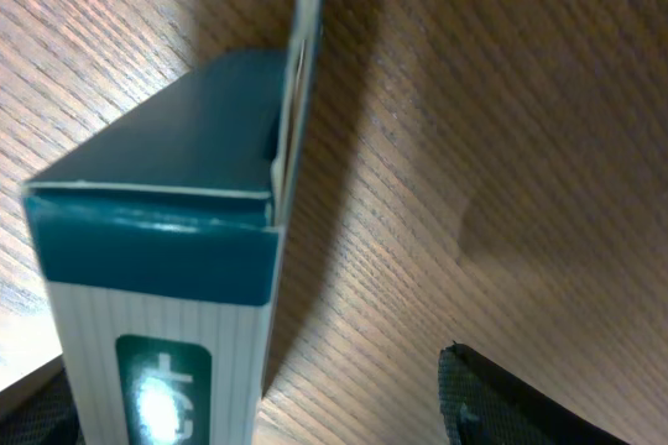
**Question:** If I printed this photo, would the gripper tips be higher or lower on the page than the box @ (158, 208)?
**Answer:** lower

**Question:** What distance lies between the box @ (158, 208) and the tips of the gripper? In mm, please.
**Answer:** 74 millimeters

